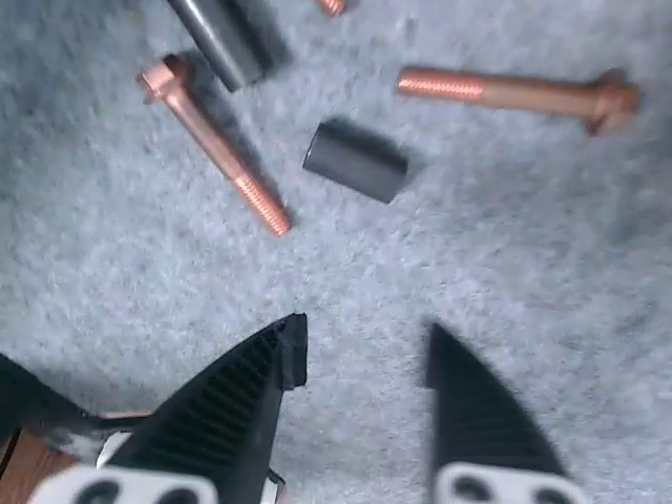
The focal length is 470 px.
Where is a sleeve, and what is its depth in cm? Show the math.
Location: (355, 161)
Edges: (312, 139), (405, 179)
Apparent size = sqrt((405 - 312)^2 + (179 - 139)^2) = 101 px
Real size ≈ 3.5 cm
Depth = focal length * real size / apparent size = 470 * 3.5 / 101 = 16.3 cm
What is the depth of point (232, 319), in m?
0.219
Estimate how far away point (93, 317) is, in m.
0.221
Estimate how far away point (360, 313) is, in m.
0.214
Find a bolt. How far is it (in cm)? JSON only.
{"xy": [215, 142], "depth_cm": 16.6}
